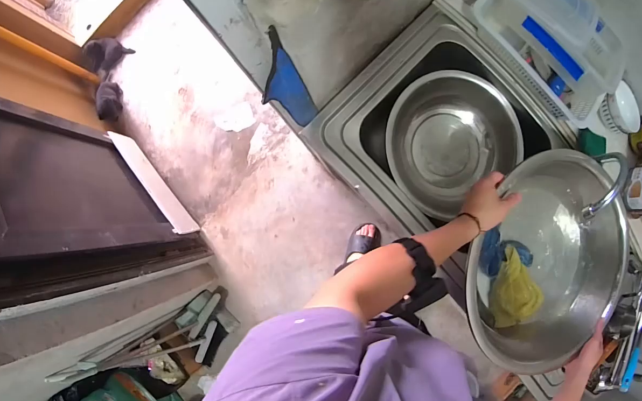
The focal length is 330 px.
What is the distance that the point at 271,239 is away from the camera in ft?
4.78

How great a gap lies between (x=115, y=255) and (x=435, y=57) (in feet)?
5.43

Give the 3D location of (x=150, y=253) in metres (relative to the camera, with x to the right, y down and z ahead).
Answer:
(-0.572, 0.191, 1.018)

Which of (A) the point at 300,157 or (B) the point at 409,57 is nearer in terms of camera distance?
(B) the point at 409,57

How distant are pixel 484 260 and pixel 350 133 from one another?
14.98 inches

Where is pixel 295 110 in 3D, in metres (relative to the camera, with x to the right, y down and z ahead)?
(-0.048, -0.176, 0.631)

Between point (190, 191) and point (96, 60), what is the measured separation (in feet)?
3.50

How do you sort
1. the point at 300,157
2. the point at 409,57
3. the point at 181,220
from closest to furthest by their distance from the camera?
the point at 409,57, the point at 181,220, the point at 300,157

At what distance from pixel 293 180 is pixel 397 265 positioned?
1.06 m

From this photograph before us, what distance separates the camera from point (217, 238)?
57.76 inches

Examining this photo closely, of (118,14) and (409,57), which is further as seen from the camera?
(118,14)

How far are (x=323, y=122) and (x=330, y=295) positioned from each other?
1.322 feet

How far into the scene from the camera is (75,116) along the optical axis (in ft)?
3.95

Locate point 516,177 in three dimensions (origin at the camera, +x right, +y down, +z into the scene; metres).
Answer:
(0.350, -0.032, 0.515)

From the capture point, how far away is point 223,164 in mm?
1506

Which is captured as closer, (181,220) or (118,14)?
(181,220)

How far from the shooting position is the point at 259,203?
56.93 inches

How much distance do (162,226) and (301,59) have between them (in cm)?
107.5

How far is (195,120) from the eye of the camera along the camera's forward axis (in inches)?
60.55

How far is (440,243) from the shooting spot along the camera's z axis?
0.44 m

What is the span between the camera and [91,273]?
69.4 cm

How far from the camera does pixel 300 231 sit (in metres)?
1.45

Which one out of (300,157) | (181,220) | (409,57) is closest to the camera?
(409,57)
